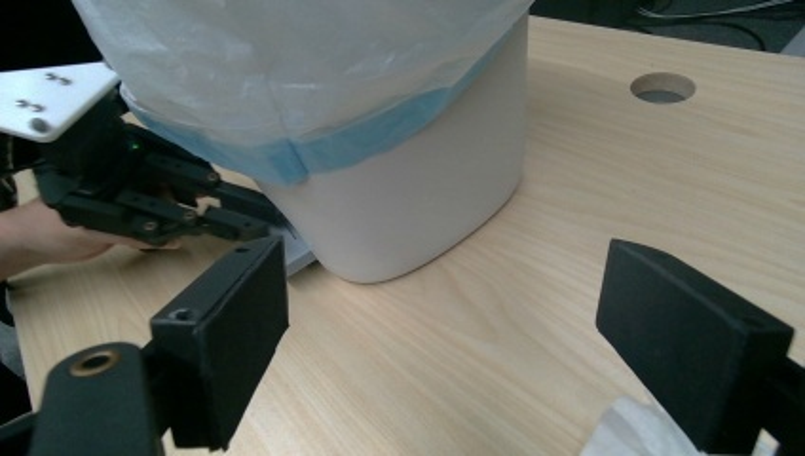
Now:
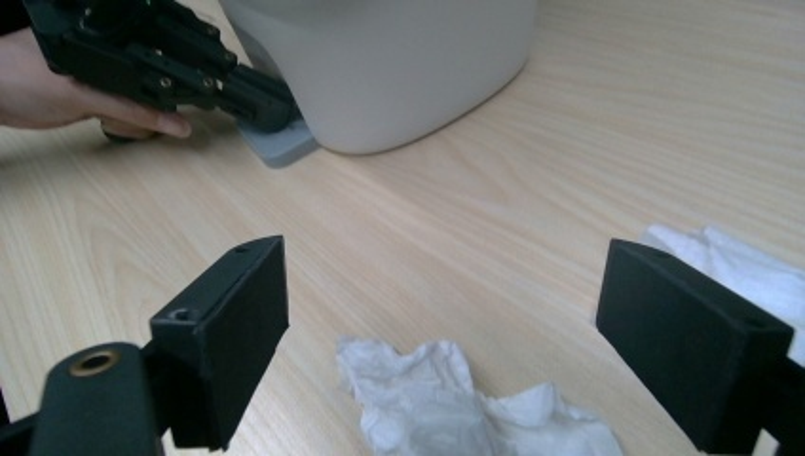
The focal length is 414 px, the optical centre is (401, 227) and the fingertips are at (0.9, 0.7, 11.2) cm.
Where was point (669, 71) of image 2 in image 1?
[653, 196]
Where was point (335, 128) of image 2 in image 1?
[343, 263]
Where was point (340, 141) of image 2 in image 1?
[349, 271]
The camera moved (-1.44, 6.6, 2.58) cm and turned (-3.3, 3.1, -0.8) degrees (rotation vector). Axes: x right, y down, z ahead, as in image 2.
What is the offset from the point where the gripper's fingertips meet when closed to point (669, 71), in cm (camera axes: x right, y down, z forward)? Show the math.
Same point in image 1: (653, 196)
Lens distortion: small
With the camera's turn undone = (653, 196) rotated by (3.3, -3.1, 0.8) degrees = (625, 177)
Parallax in y = 177 − 71 = 106 px
Pixels from centre = 177 − 227 = -50 px
Depth = (focal length × move down − pixels from centre × move ahead) / parallax = (414 × 6.6 − (-50) × 2.58) / 106 = (2732.4 − (-129)) / 106 = 2861.4 / 106 = 27.0 cm
Right of the camera ≈ 17.6 cm
Down from the camera ≈ -10.3 cm
From the fingertips = (right, down, depth) − fingertips = (17.6, -10.3, 27.0) − (0.9, 0.7, 11.2) = (16.7, -11.0, 15.8) cm
Between the fingers? no
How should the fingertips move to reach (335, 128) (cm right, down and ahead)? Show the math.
Same point in image 1: (343, 263)
Lens distortion: small
With the camera's turn undone = (343, 263) rotated by (3.3, -3.1, 0.8) degrees = (320, 238)
Parallax in y = 238 − 128 = 110 px
Pixels from centre = 238 − 227 = 11 px
Depth = (focal length × move down − pixels from centre × move ahead) / parallax = (414 × 6.6 − 11 × 2.58) / 110 = (2732.4 − 28.38) / 110 = 2704.02 / 110 = 24.6 cm
Right of the camera = (x − centre x) × depth / focal length = (335 − 401) × 24.6 / 414 = -3.9 cm
Down from the camera = (y − centre y) × depth / focal length = (128 − 227) × 24.6 / 414 = -5.9 cm
From the fingertips = (right, down, depth) − fingertips = (-3.9, -5.9, 24.6) − (0.9, 0.7, 11.2) = (-4.8, -6.6, 13.4) cm
Between the fingers? no
